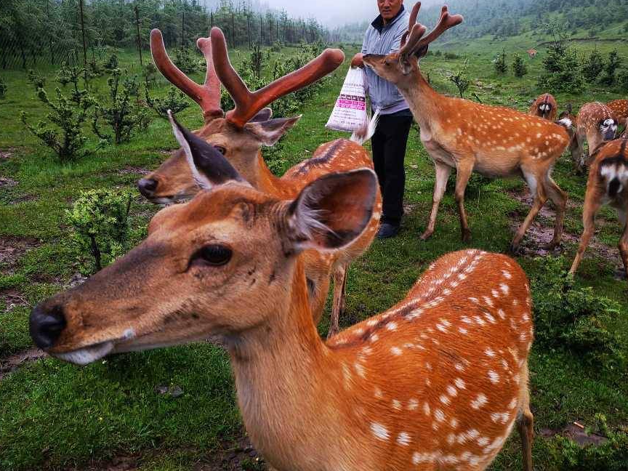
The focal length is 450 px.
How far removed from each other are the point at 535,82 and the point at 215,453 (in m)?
20.5

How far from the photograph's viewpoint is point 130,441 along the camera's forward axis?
3.24 m

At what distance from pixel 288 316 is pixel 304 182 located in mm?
2850

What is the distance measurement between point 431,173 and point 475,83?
1280 cm

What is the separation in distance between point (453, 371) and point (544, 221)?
6.19 m

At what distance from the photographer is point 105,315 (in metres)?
1.42

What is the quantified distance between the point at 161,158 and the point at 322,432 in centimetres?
869

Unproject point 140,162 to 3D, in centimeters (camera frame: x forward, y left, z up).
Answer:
(918, 349, 148)

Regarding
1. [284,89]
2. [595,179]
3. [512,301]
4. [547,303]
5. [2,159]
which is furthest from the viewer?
[2,159]

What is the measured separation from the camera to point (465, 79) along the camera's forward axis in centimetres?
1737

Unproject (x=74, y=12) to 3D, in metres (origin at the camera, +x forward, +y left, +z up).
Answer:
(31.73, 16.62, 15.52)

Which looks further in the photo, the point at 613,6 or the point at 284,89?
the point at 613,6

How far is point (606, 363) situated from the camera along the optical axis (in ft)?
13.2

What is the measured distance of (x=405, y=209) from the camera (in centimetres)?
758

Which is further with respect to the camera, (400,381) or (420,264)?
(420,264)

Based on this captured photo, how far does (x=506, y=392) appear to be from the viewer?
235 centimetres

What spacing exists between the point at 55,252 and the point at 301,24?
6504 centimetres

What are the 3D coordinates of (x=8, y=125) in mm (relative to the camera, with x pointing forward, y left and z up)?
(12049, 7975, 2887)

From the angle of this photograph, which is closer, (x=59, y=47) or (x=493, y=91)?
(x=493, y=91)

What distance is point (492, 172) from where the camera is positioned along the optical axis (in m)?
6.58

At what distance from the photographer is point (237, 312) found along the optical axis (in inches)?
61.5

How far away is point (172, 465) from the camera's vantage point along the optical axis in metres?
3.09

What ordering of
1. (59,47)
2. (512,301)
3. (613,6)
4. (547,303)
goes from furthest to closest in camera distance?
(613,6) > (59,47) > (547,303) > (512,301)
